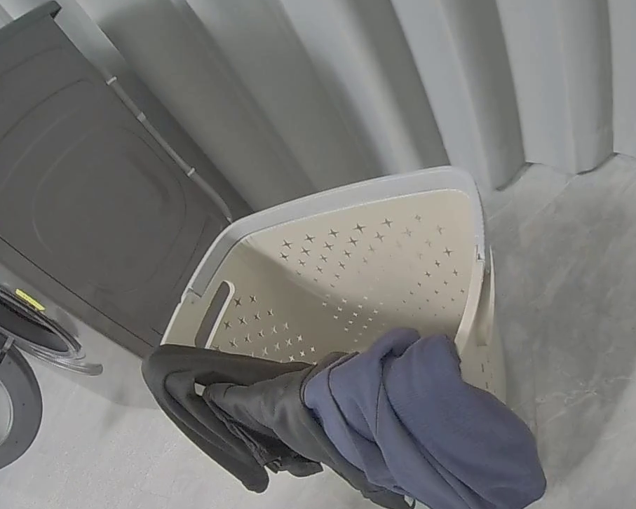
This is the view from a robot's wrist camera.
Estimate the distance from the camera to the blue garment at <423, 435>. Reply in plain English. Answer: The scene depth at the blue garment at <423, 435> is 0.22 m.
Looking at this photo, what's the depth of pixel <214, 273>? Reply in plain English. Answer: Relative to the camera, pixel <214, 273> sits at a depth of 0.53 m.
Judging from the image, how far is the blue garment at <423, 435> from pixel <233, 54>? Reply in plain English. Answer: The straight-line distance between the blue garment at <423, 435> and pixel <233, 54> is 0.79 m.
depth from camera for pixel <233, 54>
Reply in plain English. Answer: The depth of pixel <233, 54> is 0.74 m.
